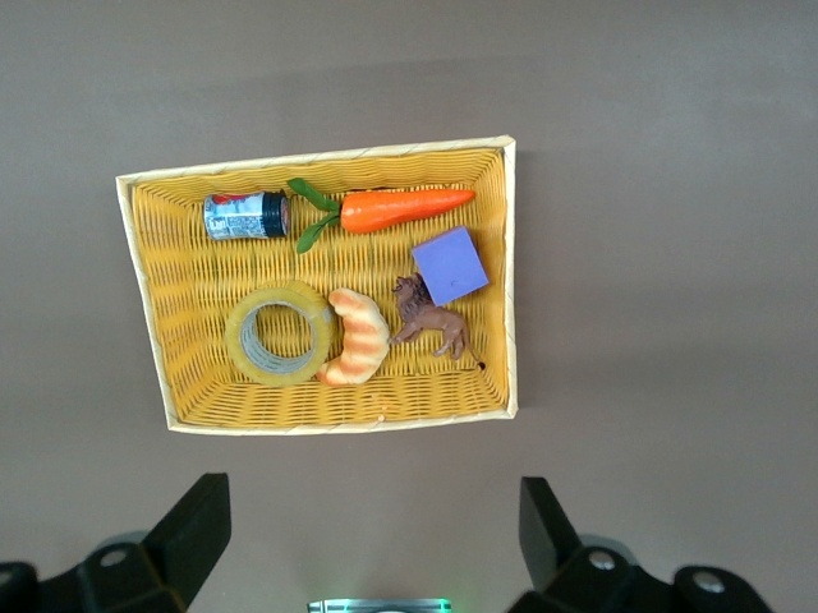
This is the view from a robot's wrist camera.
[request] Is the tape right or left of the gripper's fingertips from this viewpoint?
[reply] left
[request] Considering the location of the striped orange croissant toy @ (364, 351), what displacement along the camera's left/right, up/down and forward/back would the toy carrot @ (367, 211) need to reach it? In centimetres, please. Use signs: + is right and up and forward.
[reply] -0.6, -14.9, 3.2
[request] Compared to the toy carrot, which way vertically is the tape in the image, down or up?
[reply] down
